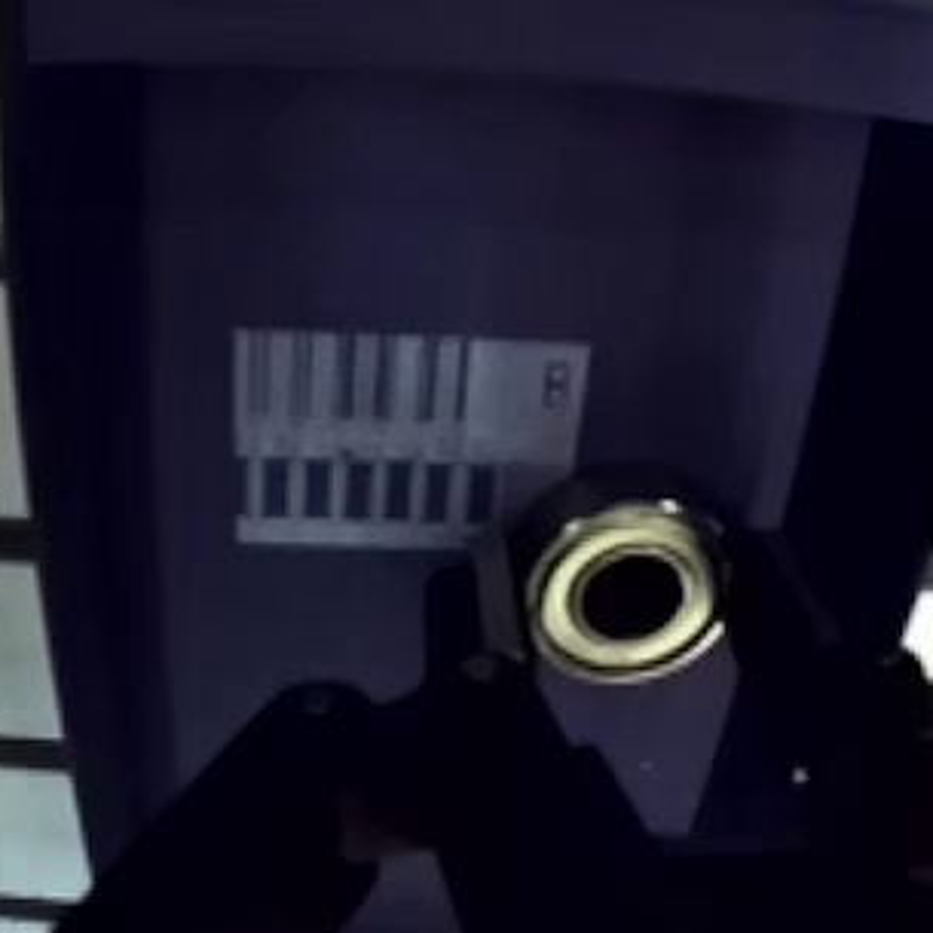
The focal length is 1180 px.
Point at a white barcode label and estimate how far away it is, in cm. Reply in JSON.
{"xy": [408, 429], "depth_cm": 17.1}
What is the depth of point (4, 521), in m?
0.19
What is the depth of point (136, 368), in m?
0.16
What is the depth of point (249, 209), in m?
0.15
